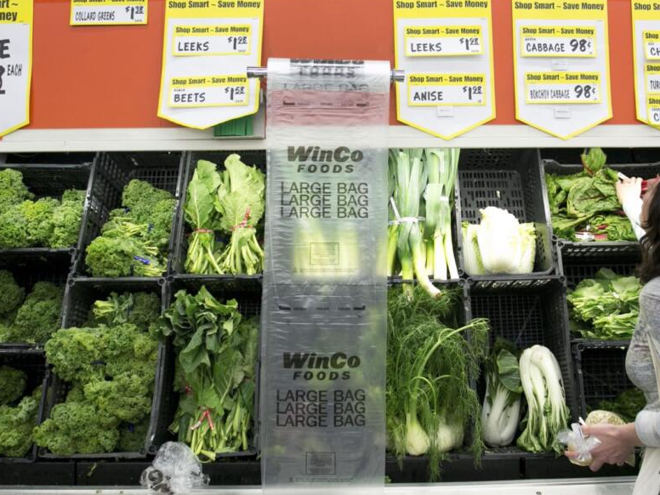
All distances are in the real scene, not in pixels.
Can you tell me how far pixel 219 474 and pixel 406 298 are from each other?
1.16m

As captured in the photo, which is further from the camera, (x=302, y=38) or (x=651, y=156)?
(x=651, y=156)

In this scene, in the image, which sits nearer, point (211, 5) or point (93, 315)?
point (211, 5)

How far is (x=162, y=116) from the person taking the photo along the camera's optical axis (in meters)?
2.40

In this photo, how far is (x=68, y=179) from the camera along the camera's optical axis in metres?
3.85

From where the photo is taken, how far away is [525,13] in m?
2.35

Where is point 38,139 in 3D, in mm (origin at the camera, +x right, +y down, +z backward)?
(-1101, -416, -2476)

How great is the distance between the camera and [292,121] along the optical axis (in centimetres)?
200

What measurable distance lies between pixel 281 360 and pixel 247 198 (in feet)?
5.56

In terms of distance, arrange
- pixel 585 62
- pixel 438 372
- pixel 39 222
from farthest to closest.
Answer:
pixel 39 222 → pixel 438 372 → pixel 585 62

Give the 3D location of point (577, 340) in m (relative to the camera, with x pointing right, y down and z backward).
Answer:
(1.19, 0.45, -2.91)

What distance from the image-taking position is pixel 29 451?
3171 millimetres

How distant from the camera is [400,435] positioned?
2.78m

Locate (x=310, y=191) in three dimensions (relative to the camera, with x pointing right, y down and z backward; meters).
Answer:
(-0.06, -0.18, -1.98)

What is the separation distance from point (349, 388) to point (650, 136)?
1.52m

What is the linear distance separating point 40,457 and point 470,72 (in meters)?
2.54

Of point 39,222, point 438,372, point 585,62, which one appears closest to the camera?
point 585,62

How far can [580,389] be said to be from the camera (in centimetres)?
289

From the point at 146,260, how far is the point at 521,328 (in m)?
2.02

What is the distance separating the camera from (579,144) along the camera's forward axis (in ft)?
7.66

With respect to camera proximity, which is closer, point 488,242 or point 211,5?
point 211,5

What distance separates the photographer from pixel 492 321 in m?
3.37

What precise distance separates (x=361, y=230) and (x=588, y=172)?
2130mm
